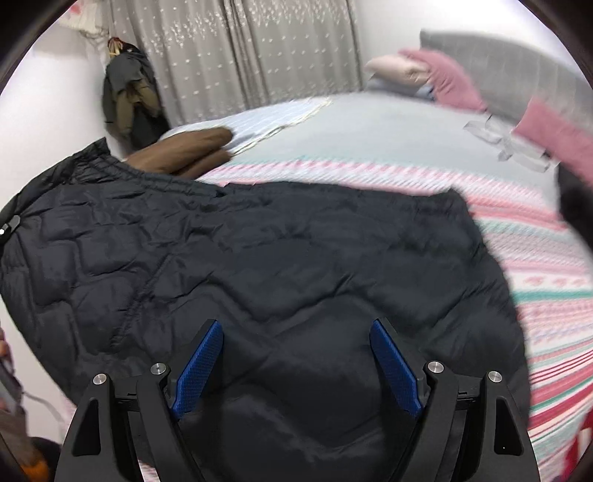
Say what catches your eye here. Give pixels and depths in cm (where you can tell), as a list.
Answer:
- black quilted jacket (259, 267)
- brown garment (185, 148): 42.3 cm
- bed (371, 134): 51.8 cm

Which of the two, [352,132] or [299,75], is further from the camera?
[299,75]

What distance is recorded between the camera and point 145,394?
53 mm

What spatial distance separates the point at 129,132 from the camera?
1.126 m

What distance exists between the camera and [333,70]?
1547mm

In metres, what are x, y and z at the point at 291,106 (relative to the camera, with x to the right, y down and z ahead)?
(-0.029, -0.752, 0.937)

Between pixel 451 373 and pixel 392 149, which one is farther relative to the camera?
pixel 392 149

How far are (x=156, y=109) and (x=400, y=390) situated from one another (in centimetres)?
193.5

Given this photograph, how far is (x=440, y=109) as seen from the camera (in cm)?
78.9

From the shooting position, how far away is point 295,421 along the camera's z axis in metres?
0.096

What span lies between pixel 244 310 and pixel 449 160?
19.45 inches

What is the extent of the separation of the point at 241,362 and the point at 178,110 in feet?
6.587

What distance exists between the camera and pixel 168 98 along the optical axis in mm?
1257

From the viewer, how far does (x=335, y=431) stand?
3.60 inches

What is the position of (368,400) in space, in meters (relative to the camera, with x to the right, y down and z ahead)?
(0.036, 0.071, 0.097)

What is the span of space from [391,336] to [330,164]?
0.356m

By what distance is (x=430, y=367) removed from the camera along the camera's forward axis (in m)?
0.069

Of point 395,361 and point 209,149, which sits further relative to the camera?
point 209,149
